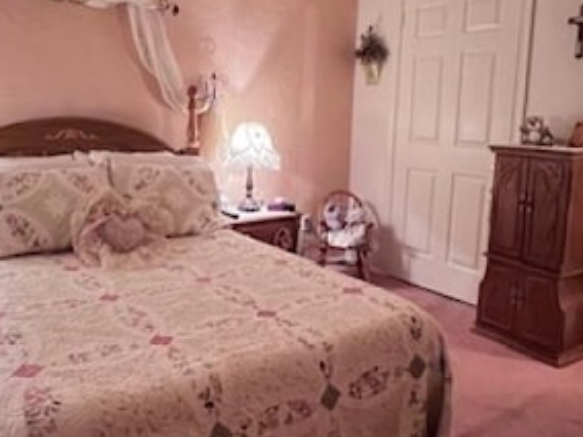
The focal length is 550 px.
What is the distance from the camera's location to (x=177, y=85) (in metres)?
3.40

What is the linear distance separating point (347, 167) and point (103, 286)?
3.04 metres

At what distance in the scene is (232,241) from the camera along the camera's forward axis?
9.07 ft

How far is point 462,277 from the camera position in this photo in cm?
415

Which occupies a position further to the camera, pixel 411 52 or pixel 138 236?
pixel 411 52

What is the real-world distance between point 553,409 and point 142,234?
2.10m

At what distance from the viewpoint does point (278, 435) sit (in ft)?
5.24

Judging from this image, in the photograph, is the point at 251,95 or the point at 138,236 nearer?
the point at 138,236

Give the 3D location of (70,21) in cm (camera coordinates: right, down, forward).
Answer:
(-132, -117, 301)

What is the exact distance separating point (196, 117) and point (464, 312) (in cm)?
226

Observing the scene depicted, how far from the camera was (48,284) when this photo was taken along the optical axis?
2.03 m

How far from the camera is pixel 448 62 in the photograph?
3.98 m

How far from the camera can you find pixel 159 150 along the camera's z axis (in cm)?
342

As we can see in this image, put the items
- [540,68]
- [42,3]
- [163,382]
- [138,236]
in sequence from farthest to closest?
[540,68] > [42,3] > [138,236] > [163,382]

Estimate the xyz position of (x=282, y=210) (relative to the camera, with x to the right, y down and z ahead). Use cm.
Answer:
(-10, -7, 380)

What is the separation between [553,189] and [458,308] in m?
1.20

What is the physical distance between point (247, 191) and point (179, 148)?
614 mm

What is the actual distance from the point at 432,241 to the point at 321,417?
2.80m

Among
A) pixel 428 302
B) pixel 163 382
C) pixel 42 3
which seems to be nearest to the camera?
pixel 163 382

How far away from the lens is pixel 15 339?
155 centimetres

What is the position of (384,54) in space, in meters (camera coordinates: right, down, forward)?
(0.69, -1.30, 4.35)

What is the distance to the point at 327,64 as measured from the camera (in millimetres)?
4388

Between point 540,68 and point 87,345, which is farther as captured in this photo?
point 540,68
